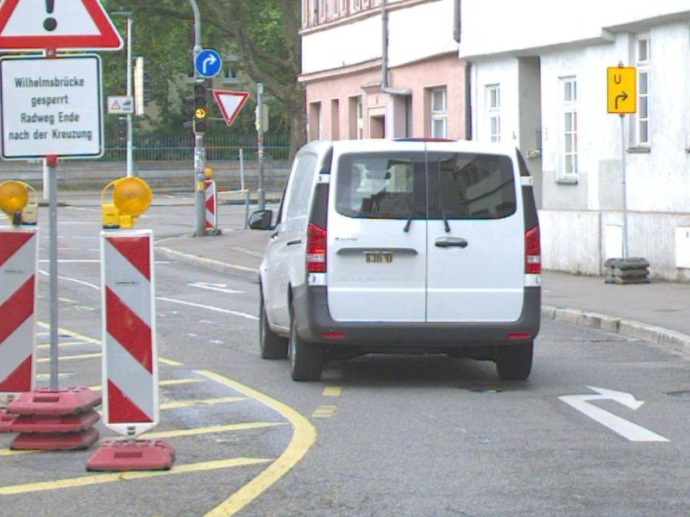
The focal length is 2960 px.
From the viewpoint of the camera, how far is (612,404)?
20.8 metres

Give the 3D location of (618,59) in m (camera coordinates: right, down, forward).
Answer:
(4.04, -2.93, 43.50)

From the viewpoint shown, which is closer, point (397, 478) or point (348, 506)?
point (348, 506)

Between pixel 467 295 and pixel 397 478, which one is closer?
pixel 397 478

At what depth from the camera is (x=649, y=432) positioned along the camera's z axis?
18.7m

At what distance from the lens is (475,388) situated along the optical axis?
22701 millimetres

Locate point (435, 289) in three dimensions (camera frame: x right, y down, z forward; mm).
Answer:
(669, 226, 21692)

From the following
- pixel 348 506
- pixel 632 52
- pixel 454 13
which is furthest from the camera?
pixel 454 13

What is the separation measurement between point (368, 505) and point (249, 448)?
329 centimetres

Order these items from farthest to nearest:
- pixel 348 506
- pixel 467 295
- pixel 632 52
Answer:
pixel 632 52
pixel 467 295
pixel 348 506

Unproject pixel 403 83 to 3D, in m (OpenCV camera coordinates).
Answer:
(1.12, -3.36, 57.11)

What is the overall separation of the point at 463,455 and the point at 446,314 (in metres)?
4.71

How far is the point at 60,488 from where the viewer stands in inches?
595

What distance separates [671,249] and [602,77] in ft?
15.0

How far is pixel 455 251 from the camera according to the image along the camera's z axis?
2168 cm

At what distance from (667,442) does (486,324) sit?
3981 millimetres

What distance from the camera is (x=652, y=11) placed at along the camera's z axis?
41.0 metres

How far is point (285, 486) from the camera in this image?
15189 mm

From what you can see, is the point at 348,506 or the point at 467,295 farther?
the point at 467,295

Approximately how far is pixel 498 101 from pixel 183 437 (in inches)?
1297

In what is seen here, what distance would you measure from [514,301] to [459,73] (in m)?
31.8

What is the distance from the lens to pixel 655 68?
4197cm

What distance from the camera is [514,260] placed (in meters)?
21.7
